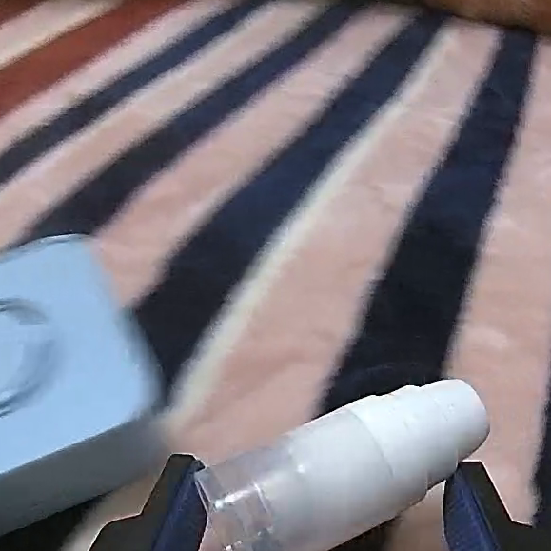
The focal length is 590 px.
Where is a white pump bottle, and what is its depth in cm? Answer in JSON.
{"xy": [352, 466], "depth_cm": 10.4}
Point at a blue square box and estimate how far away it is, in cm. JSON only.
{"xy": [5, 381], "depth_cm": 13.9}
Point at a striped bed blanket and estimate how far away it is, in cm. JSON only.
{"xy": [414, 171], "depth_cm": 25.7}
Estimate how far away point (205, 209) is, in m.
0.232
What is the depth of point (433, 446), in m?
0.108
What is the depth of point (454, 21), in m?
0.418
